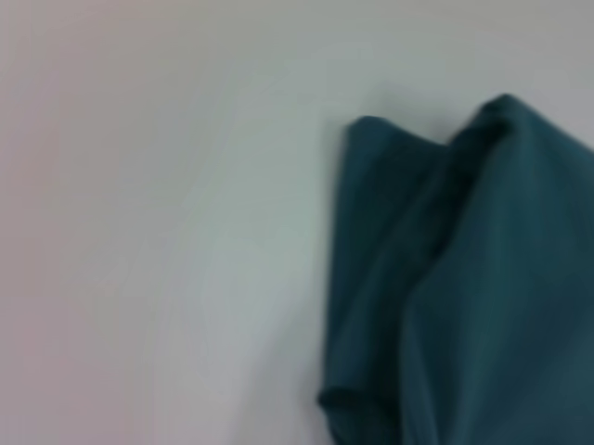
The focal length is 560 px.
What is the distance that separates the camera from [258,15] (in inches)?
12.47

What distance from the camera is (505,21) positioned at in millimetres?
396
